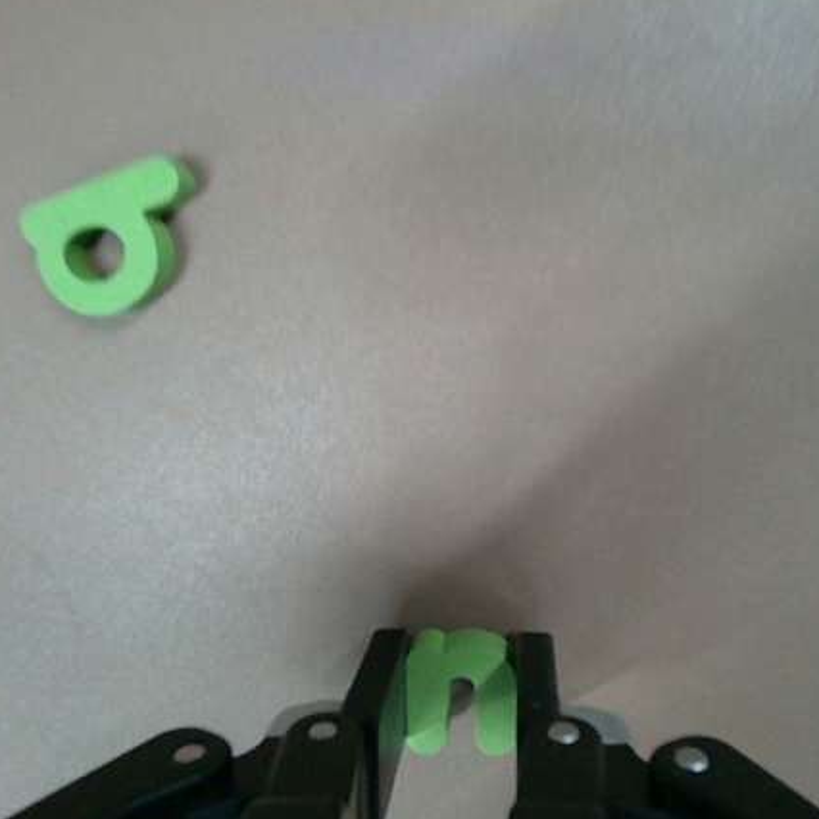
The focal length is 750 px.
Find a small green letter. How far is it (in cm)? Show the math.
Pixel: (127, 200)
Edges: (97, 177), (147, 300)
Span in the image = sqrt((147 - 97)^2 + (300 - 177)^2) = 133 px
Real span ≈ 2.4 cm
Depth = focal length * real span / span in the image = 750 * 2.4 / 133 = 13.5 cm
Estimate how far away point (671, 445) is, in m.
0.154
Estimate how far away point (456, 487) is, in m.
0.156
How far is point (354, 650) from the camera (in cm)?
16.1
